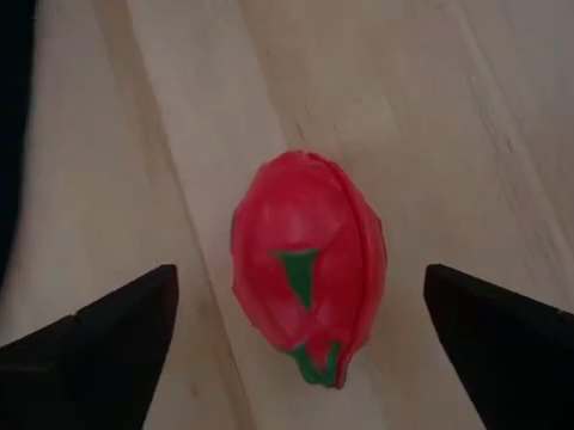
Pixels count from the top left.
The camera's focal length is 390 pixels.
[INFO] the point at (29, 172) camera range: 16.5 cm
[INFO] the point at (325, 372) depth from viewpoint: 12.3 cm
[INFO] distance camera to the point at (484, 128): 19.0 cm
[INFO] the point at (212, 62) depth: 18.3 cm
